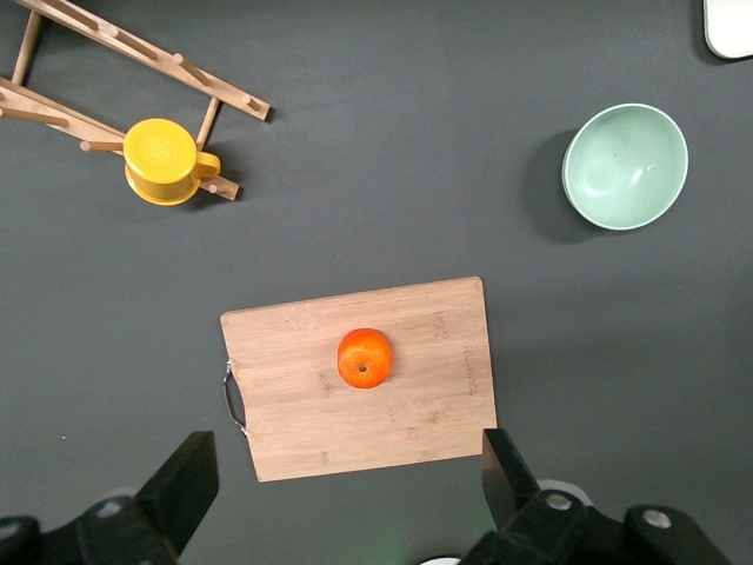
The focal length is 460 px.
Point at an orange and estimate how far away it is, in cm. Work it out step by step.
Position in the image: (365, 359)
Edges: (365, 328), (365, 389)
Size in the image = 389 - 328 = 61 px
True size ≈ 7.1 cm
Distance from the camera = focal length * true size / size in the image = 460 * 7.1 / 61 = 53.5 cm
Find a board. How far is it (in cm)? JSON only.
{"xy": [353, 431], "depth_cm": 60.1}
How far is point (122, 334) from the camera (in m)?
0.589
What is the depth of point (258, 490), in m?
0.630
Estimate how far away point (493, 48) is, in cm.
52.3
